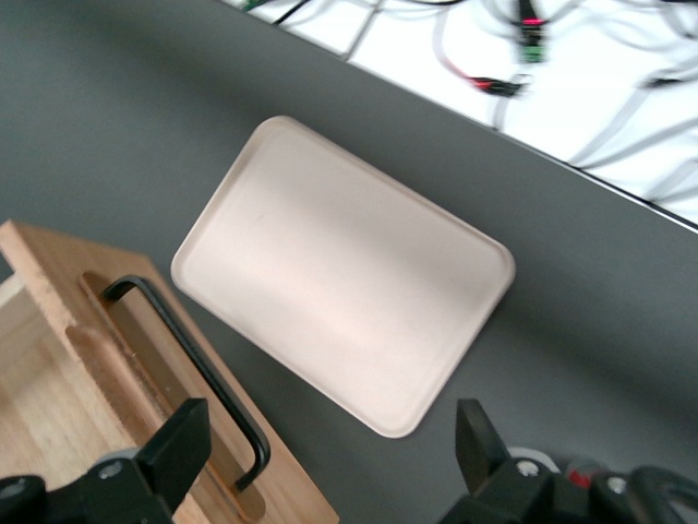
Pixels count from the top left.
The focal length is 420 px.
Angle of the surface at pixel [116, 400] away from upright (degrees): 5°
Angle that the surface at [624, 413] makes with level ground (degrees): 0°
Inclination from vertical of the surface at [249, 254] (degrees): 90°
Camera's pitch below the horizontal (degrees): 79°
